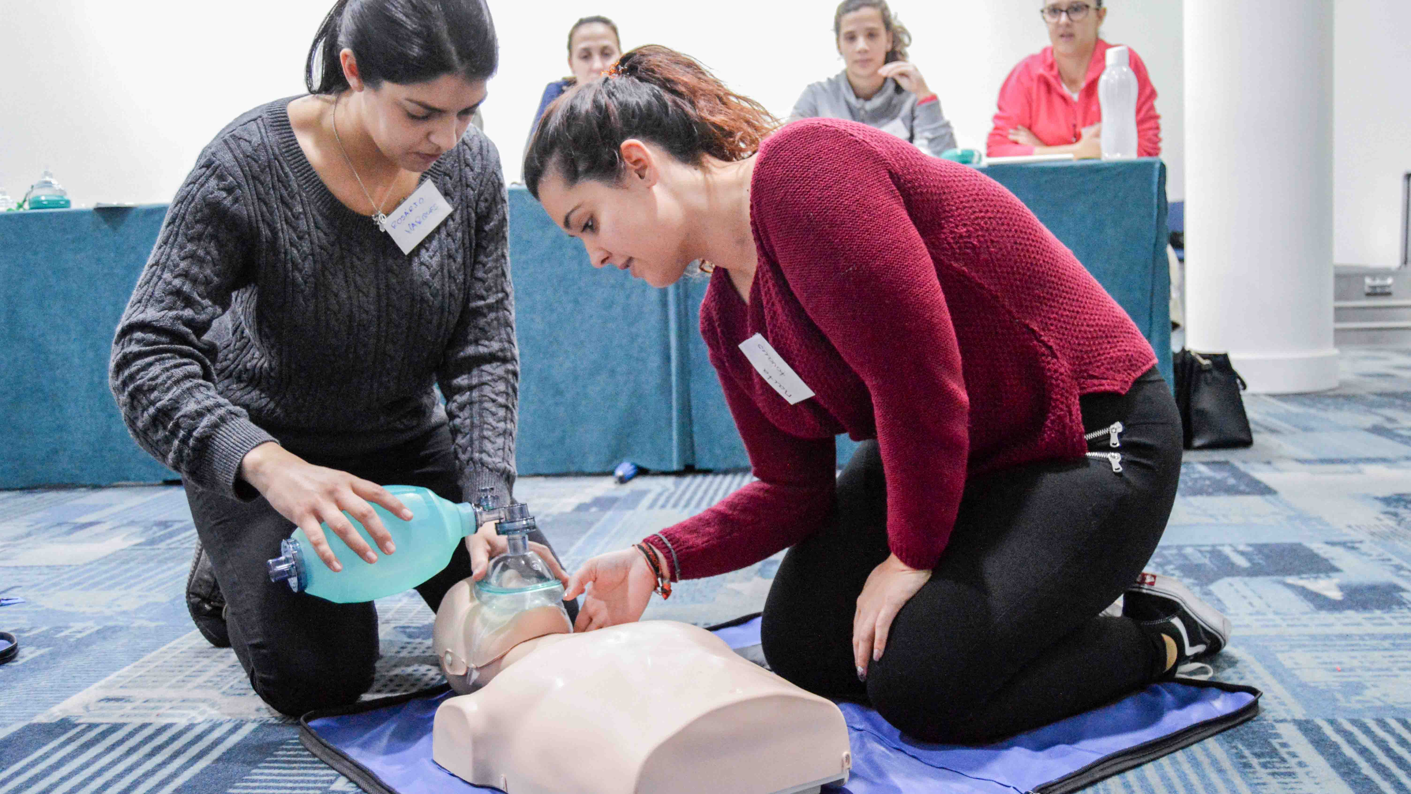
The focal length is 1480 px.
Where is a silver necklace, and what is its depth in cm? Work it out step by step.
Position in the image: (360, 184)
Edge pixels: (333, 101), (385, 230)
Span in the image = √((385 − 333)² + (230 − 101)²) = 139 px
True span ≈ 18.5 cm
Depth = focal length × true span / span in the image = 1480 × 18.5 / 139 = 197.0 cm
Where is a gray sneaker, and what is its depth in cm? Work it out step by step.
Position in the image: (1177, 616)
Edge pixels: (1132, 586), (1223, 646)
Span in the image = √((1223 − 1132)² + (646 − 586)²) = 109 px
True span ≈ 14.0 cm
Depth = focal length × true span / span in the image = 1480 × 14.0 / 109 = 190.1 cm
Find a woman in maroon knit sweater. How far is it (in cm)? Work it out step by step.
Position in the image: (909, 375)
Edge pixels: (615, 70), (1118, 691)
Span in the image = √((1118 − 615)² + (691 − 70)²) = 799 px
True span ≈ 92.4 cm
Depth = focal length × true span / span in the image = 1480 × 92.4 / 799 = 171.2 cm
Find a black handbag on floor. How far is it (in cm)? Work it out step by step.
Position in the image: (1211, 402)
Edge pixels: (1192, 351), (1226, 447)
Span in the image = √((1226 − 1192)² + (447 − 351)²) = 102 px
True span ≈ 23.7 cm
Depth = focal length × true span / span in the image = 1480 × 23.7 / 102 = 343.9 cm
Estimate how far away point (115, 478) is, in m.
3.647
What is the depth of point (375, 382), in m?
2.052
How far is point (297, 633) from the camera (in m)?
1.902
